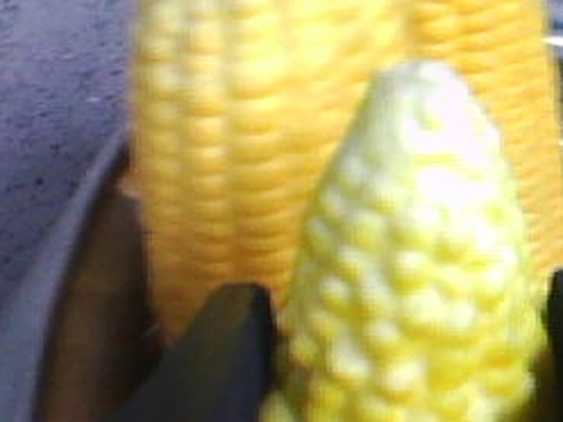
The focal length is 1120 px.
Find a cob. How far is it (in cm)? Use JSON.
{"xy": [409, 418], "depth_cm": 9.2}
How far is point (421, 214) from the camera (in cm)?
10.1
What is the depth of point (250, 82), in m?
0.143
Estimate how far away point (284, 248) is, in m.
0.153
